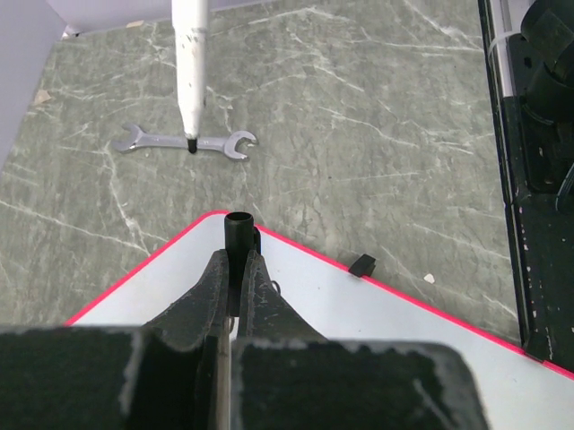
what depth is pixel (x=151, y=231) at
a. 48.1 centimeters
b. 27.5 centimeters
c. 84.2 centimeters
a
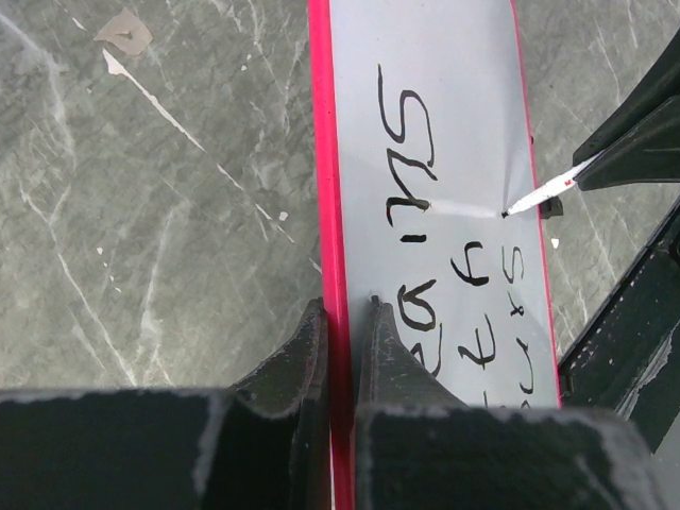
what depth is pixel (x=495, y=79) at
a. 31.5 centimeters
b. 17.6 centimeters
a
